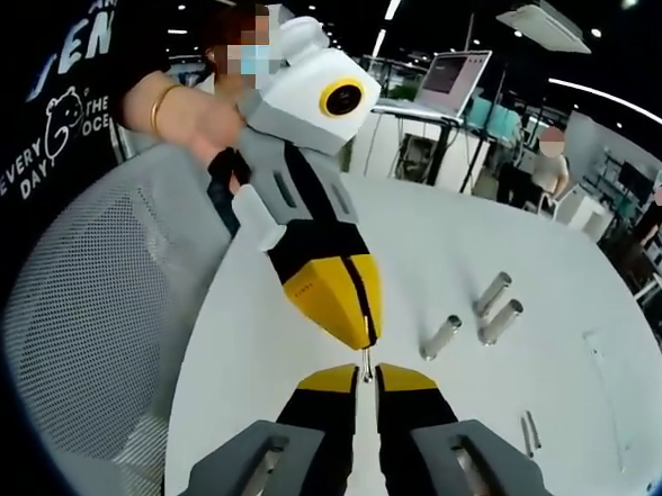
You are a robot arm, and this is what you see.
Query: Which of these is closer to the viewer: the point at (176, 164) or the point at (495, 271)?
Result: point at (176, 164)
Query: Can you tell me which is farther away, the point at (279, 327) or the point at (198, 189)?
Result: point at (198, 189)
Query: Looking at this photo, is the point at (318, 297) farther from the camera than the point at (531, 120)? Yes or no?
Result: No.
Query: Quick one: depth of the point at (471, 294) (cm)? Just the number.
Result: 27.8
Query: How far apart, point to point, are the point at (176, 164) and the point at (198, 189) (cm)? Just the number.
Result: 4.8
